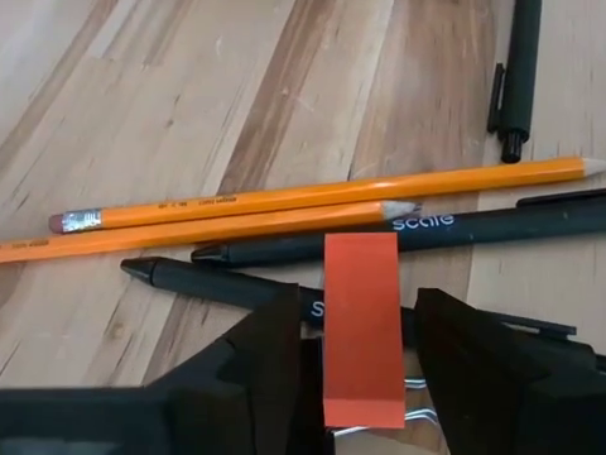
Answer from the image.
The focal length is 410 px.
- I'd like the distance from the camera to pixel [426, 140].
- 0.142 meters
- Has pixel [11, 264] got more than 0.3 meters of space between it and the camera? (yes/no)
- no
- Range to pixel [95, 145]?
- 0.164 meters
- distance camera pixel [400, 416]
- 0.091 meters
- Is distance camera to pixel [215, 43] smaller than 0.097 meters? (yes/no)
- no
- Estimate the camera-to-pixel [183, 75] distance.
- 0.173 meters
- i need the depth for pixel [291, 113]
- 0.156 meters
